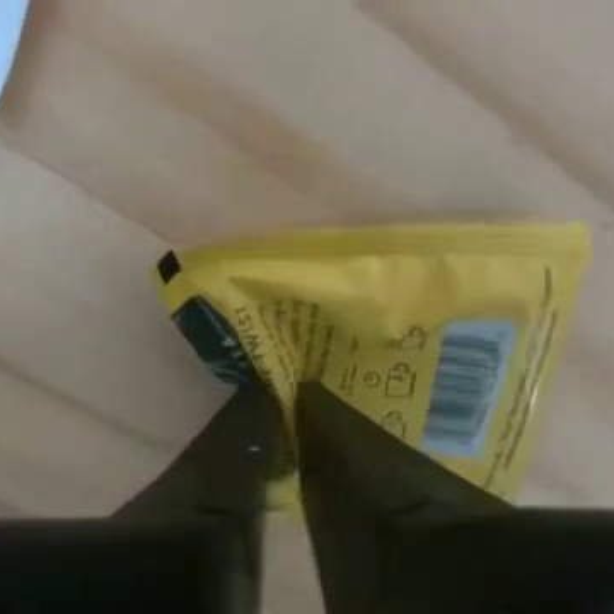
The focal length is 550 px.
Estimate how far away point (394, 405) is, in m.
0.103
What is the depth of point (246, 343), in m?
0.093
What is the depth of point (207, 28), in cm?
8.5
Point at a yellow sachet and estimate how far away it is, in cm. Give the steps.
Location: (411, 314)
Endpoints: (167, 256), (553, 364)
Size in pixels = sqrt((553 - 167)^2 + (364 - 256)^2) = 401 px
Real size: about 7.5 cm
Distance = focal length * real size / size in pixels = 550 * 7.5 / 401 = 10.3 cm
